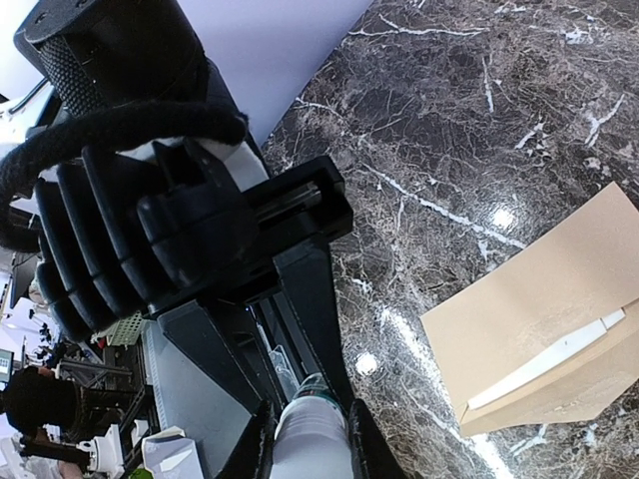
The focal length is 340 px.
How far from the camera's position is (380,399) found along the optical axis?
311 mm

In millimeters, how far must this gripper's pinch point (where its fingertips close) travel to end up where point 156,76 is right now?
134

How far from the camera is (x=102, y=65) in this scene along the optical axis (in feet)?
0.313

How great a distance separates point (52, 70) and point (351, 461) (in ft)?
0.520

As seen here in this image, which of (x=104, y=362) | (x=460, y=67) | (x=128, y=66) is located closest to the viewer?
(x=128, y=66)

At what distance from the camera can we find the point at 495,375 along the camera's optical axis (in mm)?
237

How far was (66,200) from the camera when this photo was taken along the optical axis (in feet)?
0.125

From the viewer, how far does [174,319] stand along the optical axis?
113 mm

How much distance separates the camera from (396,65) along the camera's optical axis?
433 mm

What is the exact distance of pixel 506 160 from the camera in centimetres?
28.7

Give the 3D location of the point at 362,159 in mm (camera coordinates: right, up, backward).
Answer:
(68, 104, -429)

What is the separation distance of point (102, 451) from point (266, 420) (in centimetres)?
98.9

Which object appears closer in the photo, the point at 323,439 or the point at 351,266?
the point at 323,439

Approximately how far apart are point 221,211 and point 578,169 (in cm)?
31.2

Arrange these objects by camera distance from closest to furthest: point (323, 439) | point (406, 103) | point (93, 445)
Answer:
point (323, 439), point (406, 103), point (93, 445)

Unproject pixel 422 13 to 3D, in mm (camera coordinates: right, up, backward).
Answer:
(171, 343, -422)

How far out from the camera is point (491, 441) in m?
0.222

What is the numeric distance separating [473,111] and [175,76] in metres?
0.318

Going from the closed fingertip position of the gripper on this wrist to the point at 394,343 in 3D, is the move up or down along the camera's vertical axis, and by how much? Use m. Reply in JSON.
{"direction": "down", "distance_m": 0.051}

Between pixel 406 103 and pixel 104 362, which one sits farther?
pixel 104 362

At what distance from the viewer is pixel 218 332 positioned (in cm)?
11.4

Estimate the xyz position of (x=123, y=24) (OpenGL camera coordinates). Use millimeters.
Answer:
(-65, 74, -90)

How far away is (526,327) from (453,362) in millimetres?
72

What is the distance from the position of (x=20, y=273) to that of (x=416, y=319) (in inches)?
41.38

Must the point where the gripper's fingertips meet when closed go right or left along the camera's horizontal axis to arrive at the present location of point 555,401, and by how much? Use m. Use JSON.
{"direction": "right", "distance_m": 0.173}

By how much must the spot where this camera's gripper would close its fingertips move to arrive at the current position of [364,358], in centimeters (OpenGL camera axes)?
(5.7, -7.2, -24.8)

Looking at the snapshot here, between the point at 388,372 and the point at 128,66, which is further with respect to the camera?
the point at 388,372
